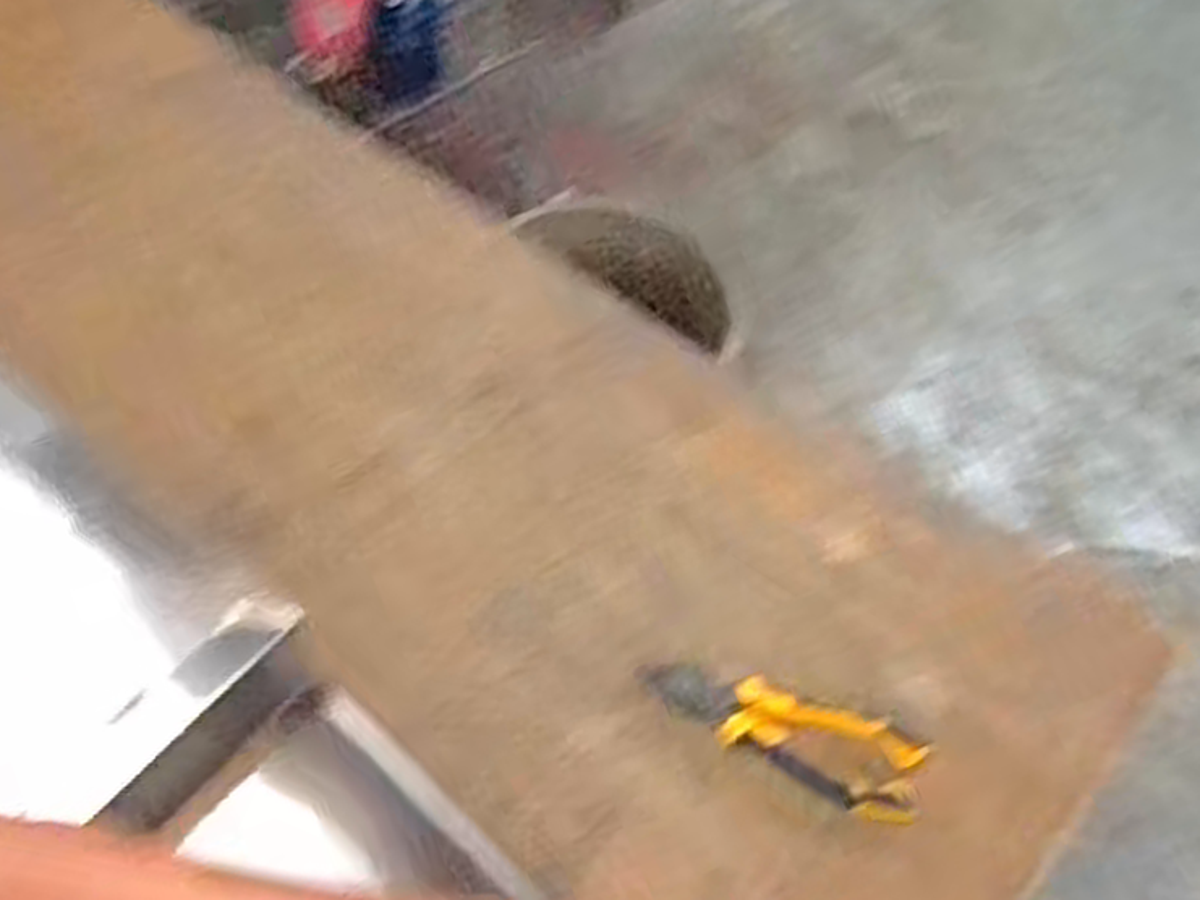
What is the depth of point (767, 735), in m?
0.702
